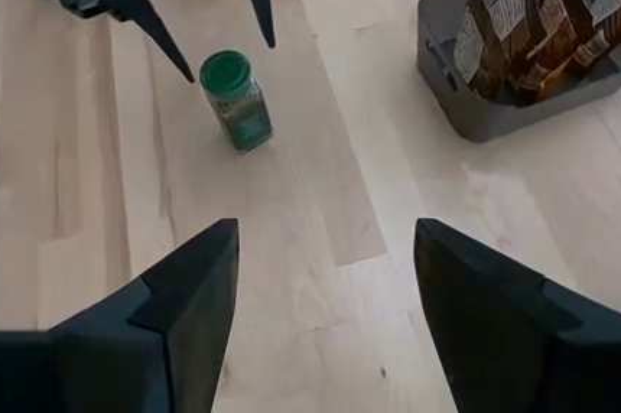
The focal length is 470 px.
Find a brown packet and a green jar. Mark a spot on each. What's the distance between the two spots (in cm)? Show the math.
Brown packet: at (480, 61), depth ≈ 38.8 cm
Green jar: at (230, 87), depth ≈ 38.6 cm
Difference in the image plane ≈ 20.9 cm
Depth difference = 38.8 − 38.6 = 0.2 cm
Total distance = √(difference in the image plane² + depth difference²) = √(20.9² + 0.2²) = 20.9 cm
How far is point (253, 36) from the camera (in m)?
0.542
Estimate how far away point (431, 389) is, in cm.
36.8
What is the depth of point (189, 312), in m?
0.067
